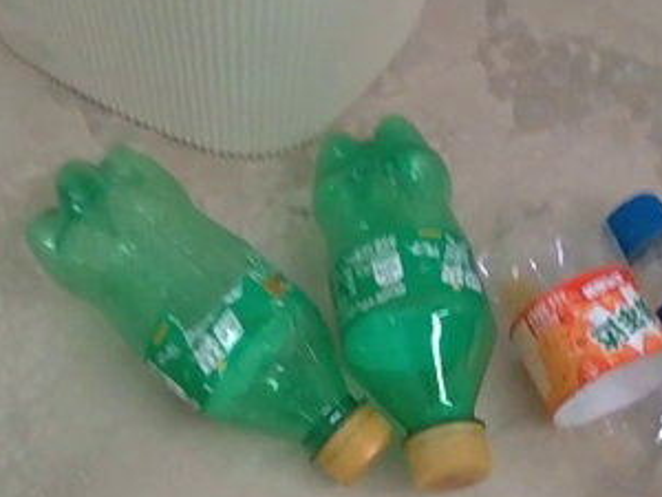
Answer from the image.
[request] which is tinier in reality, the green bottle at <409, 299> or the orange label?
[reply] orange label
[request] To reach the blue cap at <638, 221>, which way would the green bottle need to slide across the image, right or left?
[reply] right
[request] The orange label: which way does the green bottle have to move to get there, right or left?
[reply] right
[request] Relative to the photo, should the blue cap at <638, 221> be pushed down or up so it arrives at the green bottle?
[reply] down
